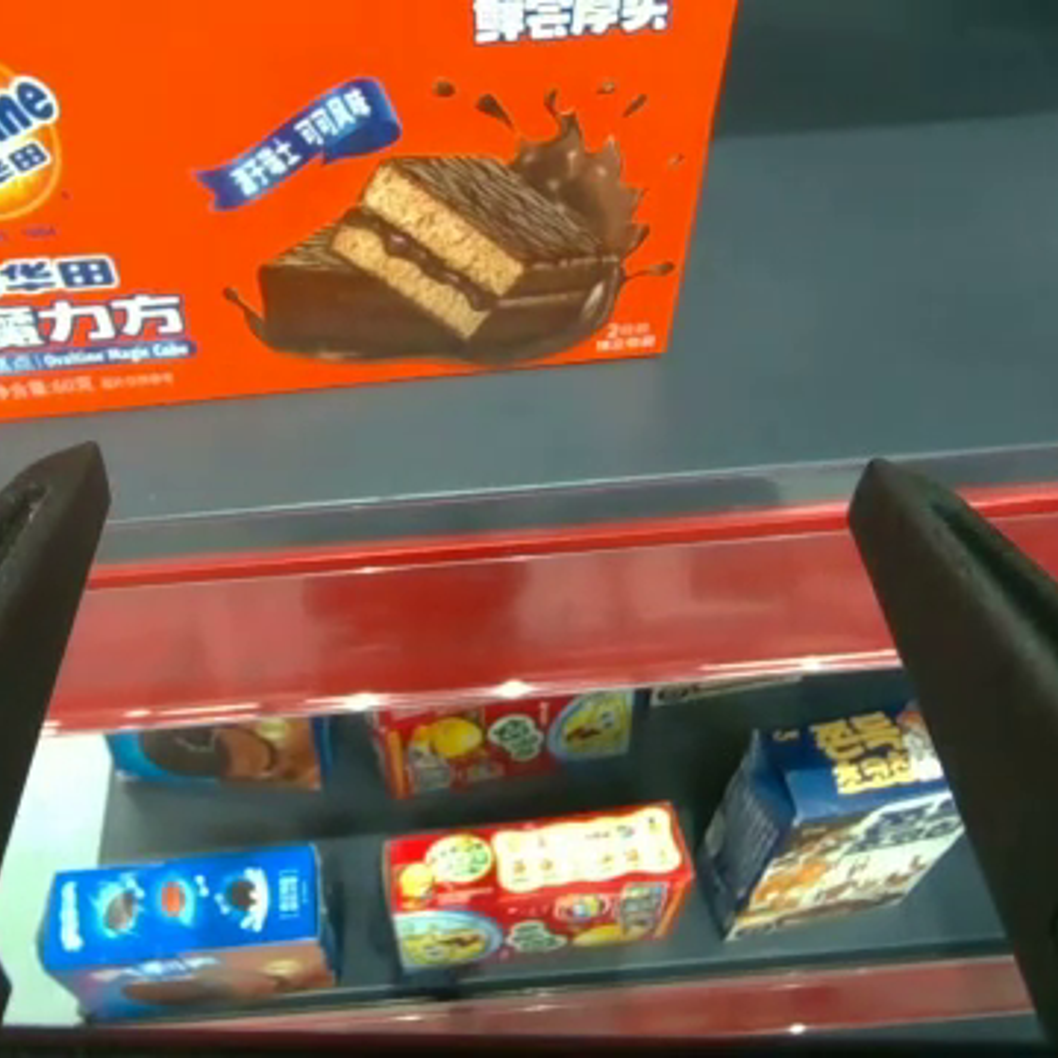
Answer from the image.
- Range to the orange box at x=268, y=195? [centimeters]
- 18 cm.
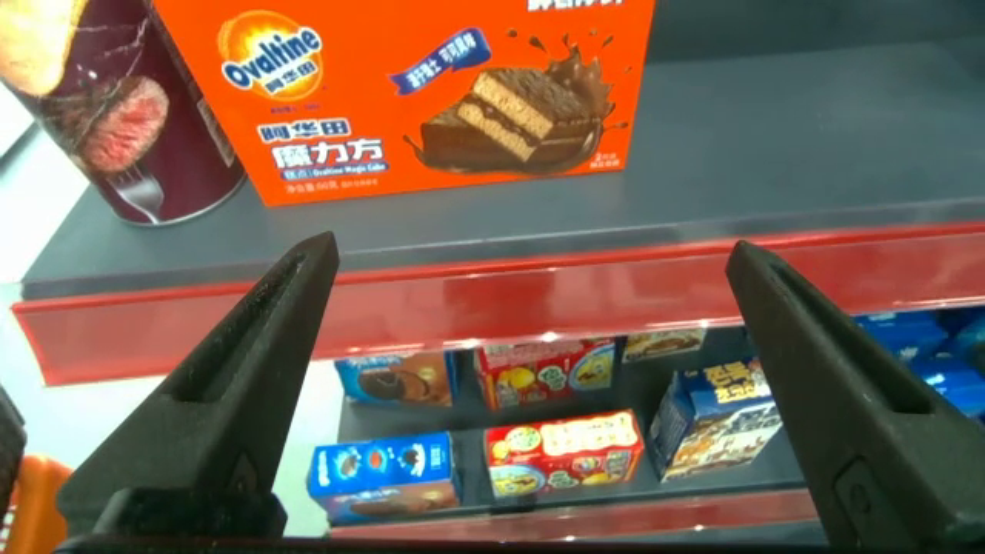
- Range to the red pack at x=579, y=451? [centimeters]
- 46 cm.
